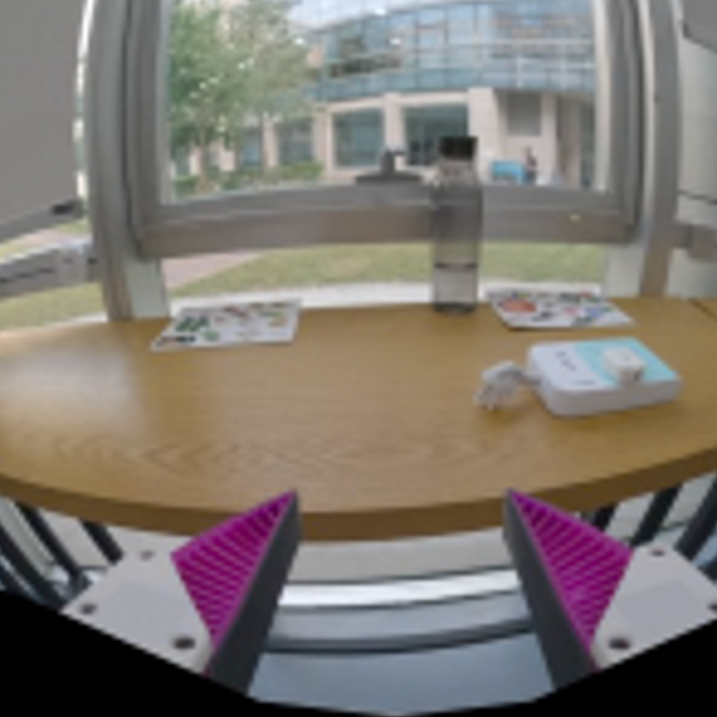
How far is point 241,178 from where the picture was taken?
About 674 mm.
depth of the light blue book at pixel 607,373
About 374 mm.
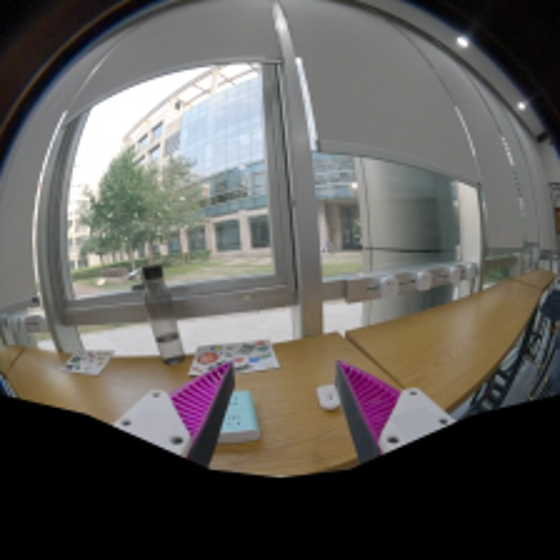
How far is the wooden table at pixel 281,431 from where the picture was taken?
About 278 mm.
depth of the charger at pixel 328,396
About 326 mm.
